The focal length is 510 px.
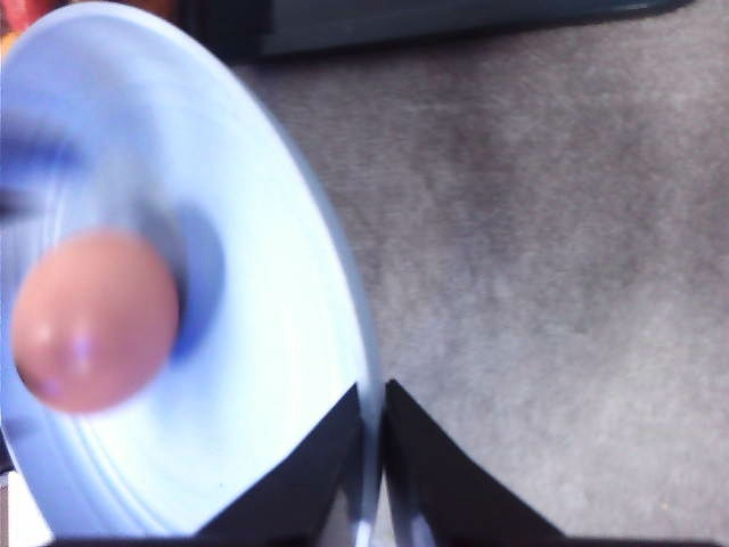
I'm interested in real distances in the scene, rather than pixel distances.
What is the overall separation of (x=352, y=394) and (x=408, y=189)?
0.381ft

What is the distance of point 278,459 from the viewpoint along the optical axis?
15.2 cm

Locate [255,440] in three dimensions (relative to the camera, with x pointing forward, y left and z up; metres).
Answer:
(0.160, 0.037, -0.052)

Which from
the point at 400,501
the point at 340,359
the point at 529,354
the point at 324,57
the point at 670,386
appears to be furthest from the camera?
the point at 324,57

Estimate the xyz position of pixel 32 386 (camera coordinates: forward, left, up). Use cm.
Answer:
(16.3, 10.8, -3.6)

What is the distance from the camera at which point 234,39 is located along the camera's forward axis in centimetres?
26.1

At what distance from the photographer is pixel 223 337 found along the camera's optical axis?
16.8cm

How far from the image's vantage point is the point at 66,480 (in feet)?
0.671

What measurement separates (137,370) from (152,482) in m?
0.051

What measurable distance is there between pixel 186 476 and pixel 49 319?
0.228 feet

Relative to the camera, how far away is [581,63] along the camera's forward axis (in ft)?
0.548

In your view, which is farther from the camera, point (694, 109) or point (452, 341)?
point (452, 341)

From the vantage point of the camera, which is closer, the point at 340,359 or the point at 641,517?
the point at 340,359

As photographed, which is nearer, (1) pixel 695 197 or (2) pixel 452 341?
(1) pixel 695 197

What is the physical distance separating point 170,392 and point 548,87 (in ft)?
0.557

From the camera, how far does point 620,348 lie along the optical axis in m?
0.165

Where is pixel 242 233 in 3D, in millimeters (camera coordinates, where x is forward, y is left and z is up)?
(153, 39, 12)

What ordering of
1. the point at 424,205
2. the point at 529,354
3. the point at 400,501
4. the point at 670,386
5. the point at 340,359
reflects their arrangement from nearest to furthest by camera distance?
the point at 400,501 → the point at 340,359 → the point at 670,386 → the point at 529,354 → the point at 424,205

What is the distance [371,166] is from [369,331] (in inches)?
5.22

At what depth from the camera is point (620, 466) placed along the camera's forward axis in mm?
167

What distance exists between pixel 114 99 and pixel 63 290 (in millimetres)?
61

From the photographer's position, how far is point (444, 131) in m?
0.198

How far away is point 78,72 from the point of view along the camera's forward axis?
0.156m
